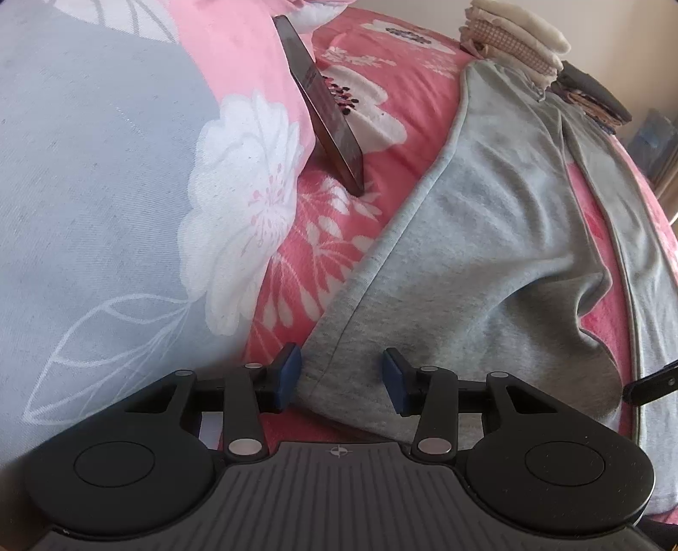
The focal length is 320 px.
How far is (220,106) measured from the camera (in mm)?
94

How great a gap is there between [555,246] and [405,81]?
316mm

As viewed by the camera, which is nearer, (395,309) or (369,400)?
(369,400)

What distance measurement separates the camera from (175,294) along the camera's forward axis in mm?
89

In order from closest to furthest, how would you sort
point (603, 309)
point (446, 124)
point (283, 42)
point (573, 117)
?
point (283, 42), point (603, 309), point (446, 124), point (573, 117)

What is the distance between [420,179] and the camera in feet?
0.85

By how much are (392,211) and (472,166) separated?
0.13 metres

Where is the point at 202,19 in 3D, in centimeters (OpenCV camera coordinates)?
(-5.0, -9.3, 8.0)

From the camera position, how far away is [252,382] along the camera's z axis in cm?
9.4

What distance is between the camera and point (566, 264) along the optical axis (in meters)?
0.24

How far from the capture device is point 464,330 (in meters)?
0.17

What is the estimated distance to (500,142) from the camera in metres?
0.35

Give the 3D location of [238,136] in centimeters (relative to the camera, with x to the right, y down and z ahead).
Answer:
(-3.8, -5.2, 10.8)

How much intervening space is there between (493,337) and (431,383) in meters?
0.12

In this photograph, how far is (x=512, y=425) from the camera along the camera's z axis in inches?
2.51

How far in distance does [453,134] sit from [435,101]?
10.3cm

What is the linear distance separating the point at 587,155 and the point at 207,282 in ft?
2.15

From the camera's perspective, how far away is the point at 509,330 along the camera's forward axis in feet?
0.62

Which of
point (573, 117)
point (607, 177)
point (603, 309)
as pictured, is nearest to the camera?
point (603, 309)

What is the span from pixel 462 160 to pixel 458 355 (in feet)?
0.71

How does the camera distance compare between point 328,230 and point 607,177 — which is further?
point 607,177

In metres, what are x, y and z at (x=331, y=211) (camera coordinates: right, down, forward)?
(-0.006, -0.045, 0.223)

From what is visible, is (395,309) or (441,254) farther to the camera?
(441,254)
